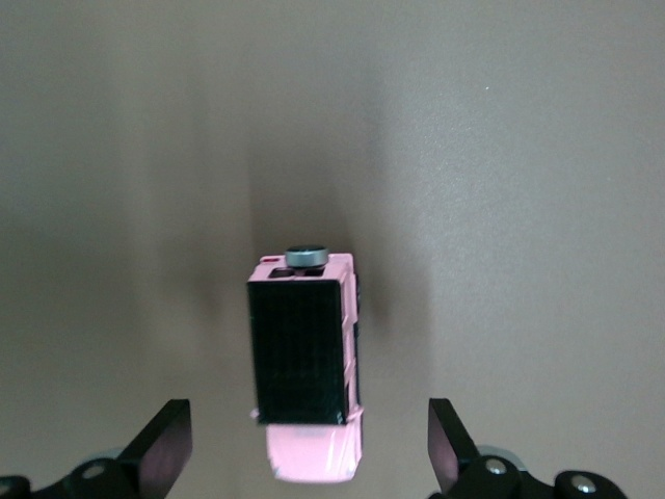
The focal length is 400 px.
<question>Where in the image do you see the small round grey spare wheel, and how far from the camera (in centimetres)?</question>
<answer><307, 257>, 18.8 cm</answer>
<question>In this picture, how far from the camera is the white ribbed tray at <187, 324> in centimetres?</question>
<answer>white ribbed tray not visible</answer>
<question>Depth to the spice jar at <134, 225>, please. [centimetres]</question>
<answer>spice jar not visible</answer>
